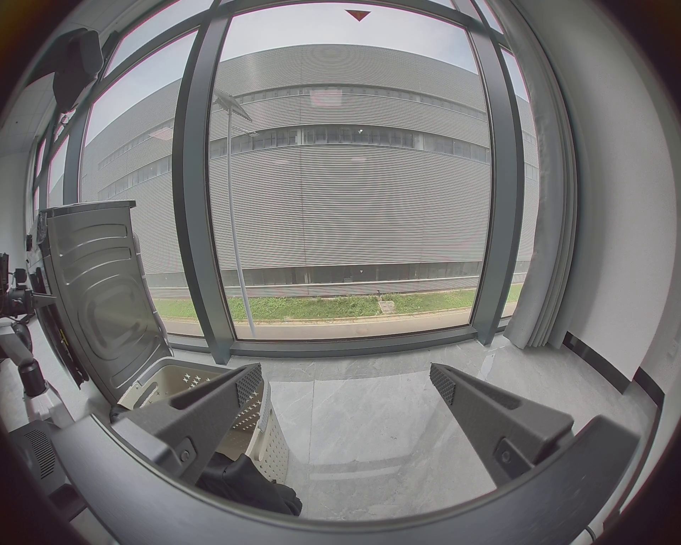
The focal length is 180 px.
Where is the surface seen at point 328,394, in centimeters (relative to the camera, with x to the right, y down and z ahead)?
(-5.1, 50.5, 68.2)

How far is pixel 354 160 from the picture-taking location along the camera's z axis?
2.290ft

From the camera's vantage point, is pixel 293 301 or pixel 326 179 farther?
pixel 293 301

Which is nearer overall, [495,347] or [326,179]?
[326,179]

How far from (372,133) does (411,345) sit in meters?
1.042

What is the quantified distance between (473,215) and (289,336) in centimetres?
116.4

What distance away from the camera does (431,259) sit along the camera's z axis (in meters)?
0.860

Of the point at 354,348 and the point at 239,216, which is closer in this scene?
the point at 239,216

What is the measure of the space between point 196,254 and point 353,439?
91.9cm

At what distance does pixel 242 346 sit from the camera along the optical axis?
887 mm

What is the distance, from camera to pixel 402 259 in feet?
2.789

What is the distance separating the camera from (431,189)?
754 mm

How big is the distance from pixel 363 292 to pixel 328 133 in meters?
0.731

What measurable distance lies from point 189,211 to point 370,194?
753 millimetres

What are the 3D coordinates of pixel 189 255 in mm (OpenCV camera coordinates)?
(-610, -69, 617)

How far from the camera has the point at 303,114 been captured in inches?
24.24

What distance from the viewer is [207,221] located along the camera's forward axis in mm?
709

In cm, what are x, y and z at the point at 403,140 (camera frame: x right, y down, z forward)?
(27.6, -57.9, 67.8)

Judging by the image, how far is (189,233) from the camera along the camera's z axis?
59.9cm

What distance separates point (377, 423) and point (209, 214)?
1.109 m

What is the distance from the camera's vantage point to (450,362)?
0.793 meters
